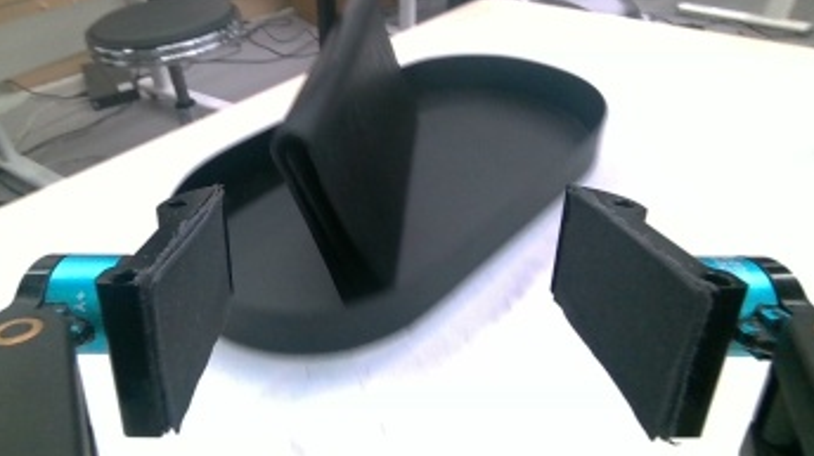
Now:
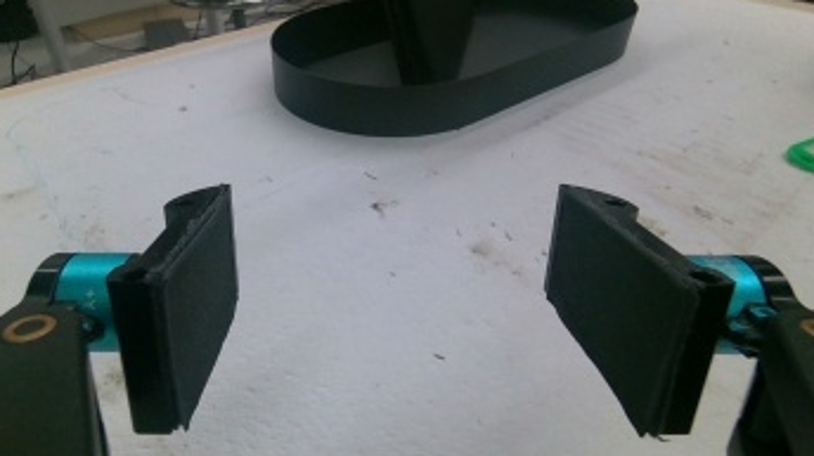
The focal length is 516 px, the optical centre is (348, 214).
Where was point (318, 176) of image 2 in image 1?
[228, 449]
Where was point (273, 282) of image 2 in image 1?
out of view
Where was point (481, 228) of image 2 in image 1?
out of view
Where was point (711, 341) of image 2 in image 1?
on the gripper
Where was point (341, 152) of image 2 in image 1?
[261, 392]
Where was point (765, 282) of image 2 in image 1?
on the gripper
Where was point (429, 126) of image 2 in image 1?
[373, 335]
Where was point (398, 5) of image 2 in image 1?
[313, 195]
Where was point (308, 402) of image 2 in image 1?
out of view
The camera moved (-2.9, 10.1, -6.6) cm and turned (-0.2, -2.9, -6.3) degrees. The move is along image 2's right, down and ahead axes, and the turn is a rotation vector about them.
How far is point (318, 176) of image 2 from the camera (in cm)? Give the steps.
Match in image 1: (228, 449)
Lens distortion: small
With the camera's turn undone = (228, 449) rotated by (0.2, 2.9, 6.3) degrees = (231, 431)
Disparity in y = 431 - 176 = 255 px
Pixels from centre = 431 - 214 = 217 px
Depth = (focal length · move down - pixels from centre · move ahead) / disparity = (516 · 10.1 - 217 · (-6.6)) / 255 = (5211.6 - (-1432.2)) / 255 = 6643.8 / 255 = 26.1 cm
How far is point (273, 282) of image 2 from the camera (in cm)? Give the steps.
Match in image 1: out of view, so can't triangulate
Estimated depth ≈ 19.9 cm
